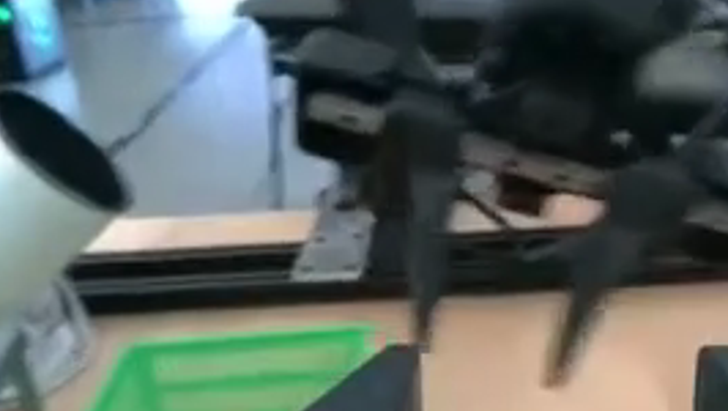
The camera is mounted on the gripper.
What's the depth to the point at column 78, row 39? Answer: 5410mm.
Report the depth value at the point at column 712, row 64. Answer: Approximately 921mm.
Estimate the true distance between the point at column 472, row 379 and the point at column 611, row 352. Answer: They're about 97mm apart.
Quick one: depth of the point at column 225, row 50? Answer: Close to 4911mm.
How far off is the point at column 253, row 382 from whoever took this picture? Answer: Somewhere near 558mm.
